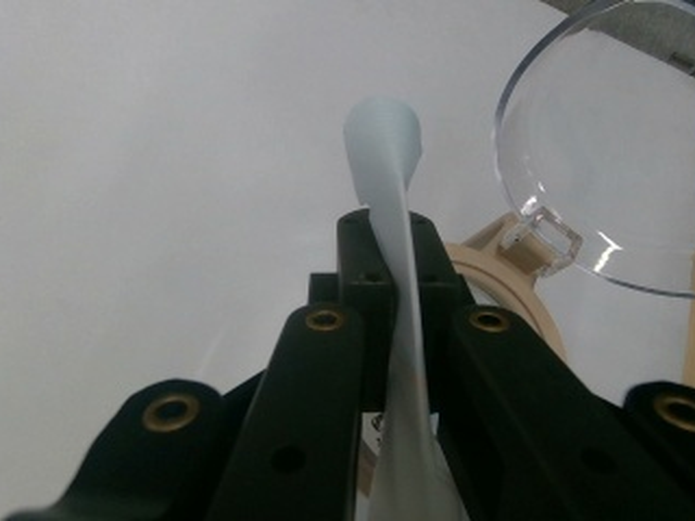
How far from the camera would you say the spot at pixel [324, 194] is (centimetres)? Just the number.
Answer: 25
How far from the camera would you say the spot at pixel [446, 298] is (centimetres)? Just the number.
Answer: 9
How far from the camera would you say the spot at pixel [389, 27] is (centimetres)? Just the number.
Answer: 28
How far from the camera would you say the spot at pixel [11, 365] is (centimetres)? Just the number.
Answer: 20
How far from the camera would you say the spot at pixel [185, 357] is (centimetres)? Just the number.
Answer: 21
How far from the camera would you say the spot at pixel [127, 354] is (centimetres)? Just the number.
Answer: 21
